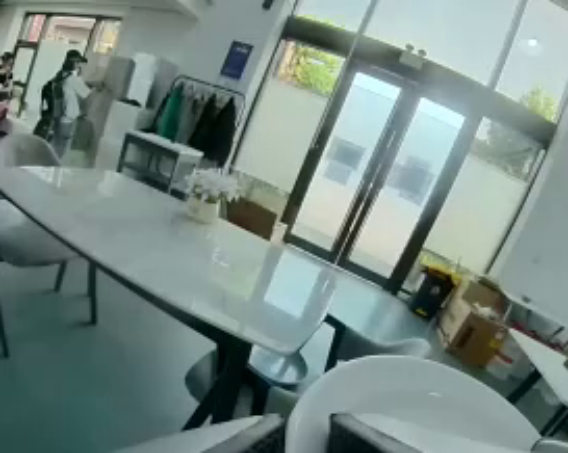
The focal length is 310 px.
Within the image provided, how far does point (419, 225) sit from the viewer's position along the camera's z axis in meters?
3.514

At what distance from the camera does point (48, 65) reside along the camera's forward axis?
4605 millimetres

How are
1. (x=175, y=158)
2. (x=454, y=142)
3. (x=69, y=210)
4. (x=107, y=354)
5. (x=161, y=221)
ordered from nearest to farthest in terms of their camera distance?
(x=69, y=210)
(x=161, y=221)
(x=107, y=354)
(x=175, y=158)
(x=454, y=142)

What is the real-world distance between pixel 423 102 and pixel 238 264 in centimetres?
343.3

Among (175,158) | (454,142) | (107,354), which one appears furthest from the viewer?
(454,142)

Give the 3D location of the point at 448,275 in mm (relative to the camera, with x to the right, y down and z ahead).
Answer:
(1817, 515, 3193)

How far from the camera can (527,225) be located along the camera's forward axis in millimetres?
2920

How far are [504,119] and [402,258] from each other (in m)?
2.054

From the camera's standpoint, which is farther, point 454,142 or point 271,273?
point 454,142

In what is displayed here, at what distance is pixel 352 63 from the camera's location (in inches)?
138.50

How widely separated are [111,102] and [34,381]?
3614 mm

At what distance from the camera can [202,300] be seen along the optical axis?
2.058 ft

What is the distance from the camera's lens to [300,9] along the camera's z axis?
357.9 cm

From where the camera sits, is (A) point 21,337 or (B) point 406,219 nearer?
(A) point 21,337

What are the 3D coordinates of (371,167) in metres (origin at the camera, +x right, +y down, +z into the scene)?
(1.015, -0.708, 3.605)

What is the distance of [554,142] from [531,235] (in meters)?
1.164

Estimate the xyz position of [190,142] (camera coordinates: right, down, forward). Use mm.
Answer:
(-1071, -977, 3540)

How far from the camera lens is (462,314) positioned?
264.2 centimetres

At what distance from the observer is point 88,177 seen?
1.124 meters

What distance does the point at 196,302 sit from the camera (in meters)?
0.608

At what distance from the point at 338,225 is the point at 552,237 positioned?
2.493 metres

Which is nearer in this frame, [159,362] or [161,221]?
[161,221]

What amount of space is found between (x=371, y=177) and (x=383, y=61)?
4.555 ft
